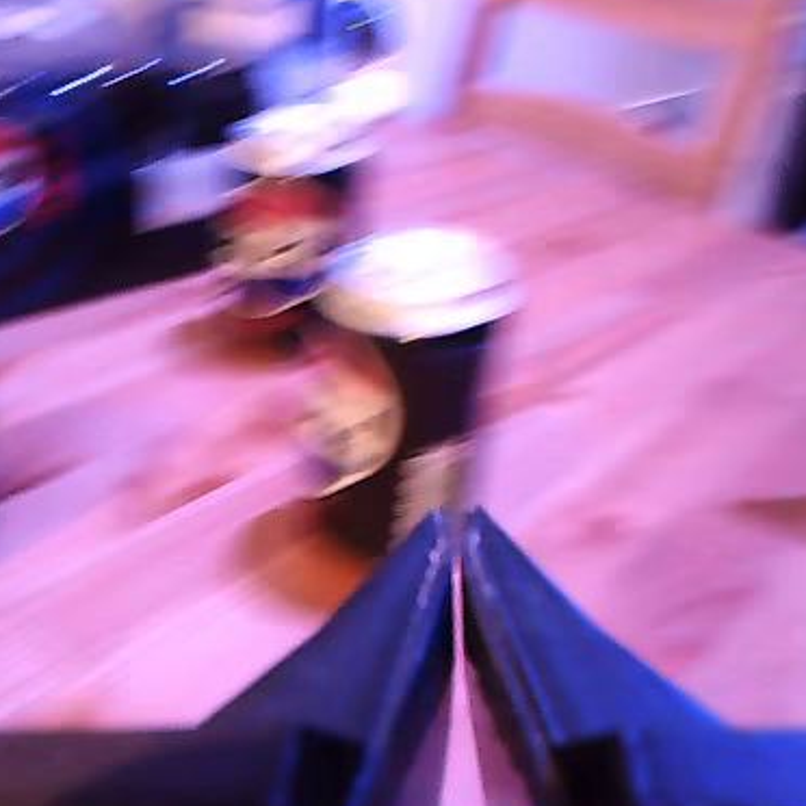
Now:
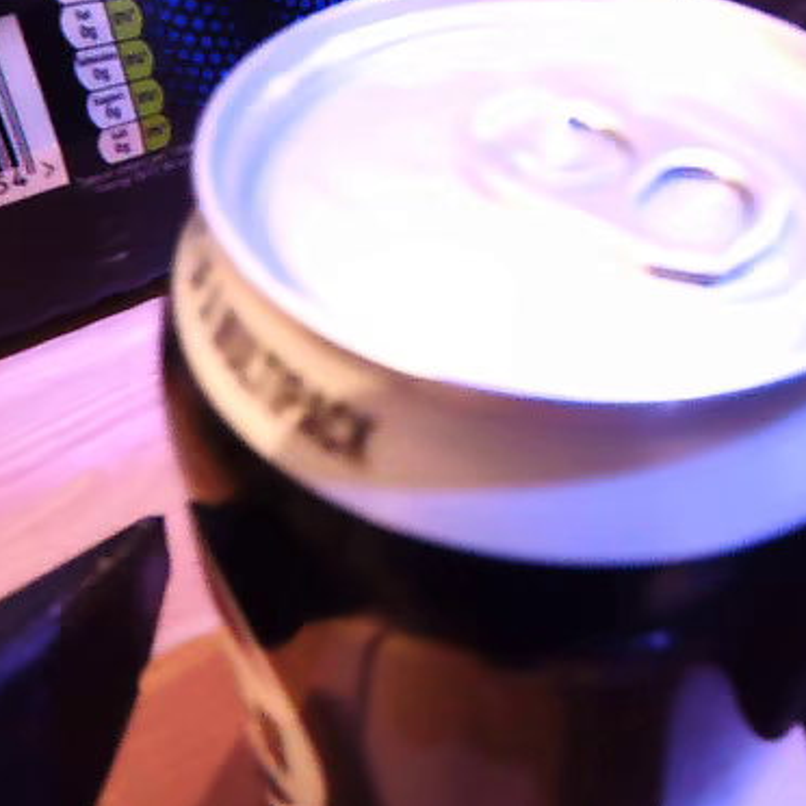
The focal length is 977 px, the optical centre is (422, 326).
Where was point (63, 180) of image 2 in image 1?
out of view
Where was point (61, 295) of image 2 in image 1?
out of view
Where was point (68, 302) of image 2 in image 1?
out of view
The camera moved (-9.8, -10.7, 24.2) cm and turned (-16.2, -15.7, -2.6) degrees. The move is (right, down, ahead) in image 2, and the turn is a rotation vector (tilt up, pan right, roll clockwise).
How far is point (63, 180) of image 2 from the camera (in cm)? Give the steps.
In image 1: out of view, so can't triangulate
Depth by eye ≈ 20.1 cm
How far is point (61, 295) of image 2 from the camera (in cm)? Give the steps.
In image 1: out of view, so can't triangulate
Depth by eye ≈ 21.7 cm
